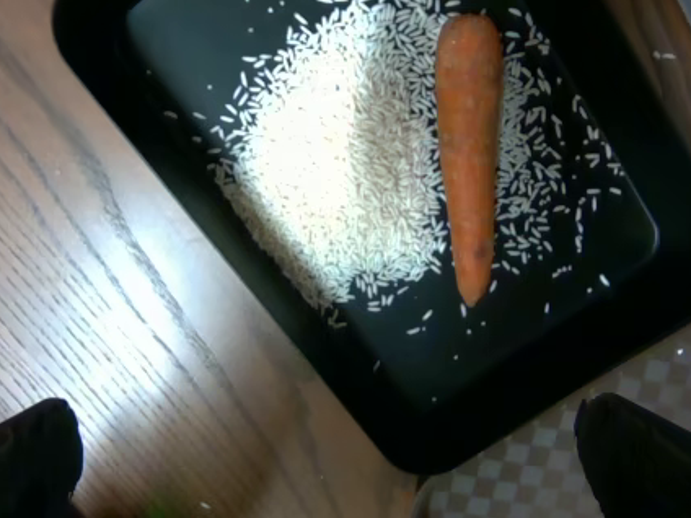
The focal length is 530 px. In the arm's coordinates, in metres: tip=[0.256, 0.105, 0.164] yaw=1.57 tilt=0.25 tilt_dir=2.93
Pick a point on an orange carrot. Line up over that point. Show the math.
Orange carrot: pixel (468, 43)
Spot straight below the gripper: (305, 235)
Offset right in the image ≈ 0.066 m
Offset up in the image ≈ 0.087 m
Image right, in the arm's axes = (cos(yaw), sin(yaw)) = (cos(1.57), sin(1.57)) = (0.001, 1.000)
Image up, in the arm's axes = (-sin(yaw), cos(yaw)) = (-1.000, 0.001)
Move = offset right * image right + offset up * image up = 0.066 * (0.001, 1.000) + 0.087 * (-1.000, 0.001) = (-0.087, 0.066) m
Goal = tip + move = (0.256, 0.105) + (-0.087, 0.066) = (0.169, 0.171) m
Length of the move = sqrt((-0.087)^2 + 0.066^2) = 0.109 m
Already lined up (within 0.02 m)? 0.109 >= 0.02, so no
